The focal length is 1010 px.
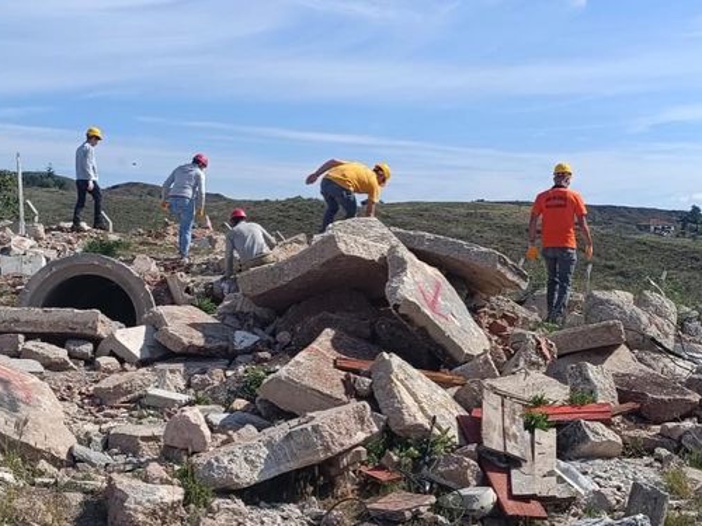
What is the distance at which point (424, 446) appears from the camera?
19.9 ft

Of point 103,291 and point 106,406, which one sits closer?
point 106,406

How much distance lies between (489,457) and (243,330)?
3132 mm

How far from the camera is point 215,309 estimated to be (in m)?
9.34

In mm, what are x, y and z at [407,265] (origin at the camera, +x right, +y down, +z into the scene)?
(428, 21, 7564)

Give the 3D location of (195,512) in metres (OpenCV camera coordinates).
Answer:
(-0.80, 1.29, 5.20)

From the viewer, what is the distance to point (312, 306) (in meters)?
8.48

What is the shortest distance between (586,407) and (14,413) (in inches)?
146

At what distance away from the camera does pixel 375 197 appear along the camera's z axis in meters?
11.3

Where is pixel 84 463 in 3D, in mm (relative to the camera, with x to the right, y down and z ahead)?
(-1528, 1153, 5804)

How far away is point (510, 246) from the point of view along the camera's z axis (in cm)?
3095

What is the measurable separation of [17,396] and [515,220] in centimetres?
3745

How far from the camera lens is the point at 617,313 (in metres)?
9.34

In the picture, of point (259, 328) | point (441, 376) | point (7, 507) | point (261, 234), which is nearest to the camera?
point (7, 507)

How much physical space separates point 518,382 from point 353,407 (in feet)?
5.83

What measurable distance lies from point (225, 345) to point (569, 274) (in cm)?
385

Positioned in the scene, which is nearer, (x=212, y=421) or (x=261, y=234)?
(x=212, y=421)

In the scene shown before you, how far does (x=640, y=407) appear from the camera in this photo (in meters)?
7.27

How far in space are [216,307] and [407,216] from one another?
30.2 m

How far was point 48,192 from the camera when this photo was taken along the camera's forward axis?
3883 cm

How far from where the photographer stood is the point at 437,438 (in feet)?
20.0

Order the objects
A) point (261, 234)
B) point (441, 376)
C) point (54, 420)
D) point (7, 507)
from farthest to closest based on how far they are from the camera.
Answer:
point (261, 234), point (441, 376), point (54, 420), point (7, 507)

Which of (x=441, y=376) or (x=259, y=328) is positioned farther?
(x=259, y=328)
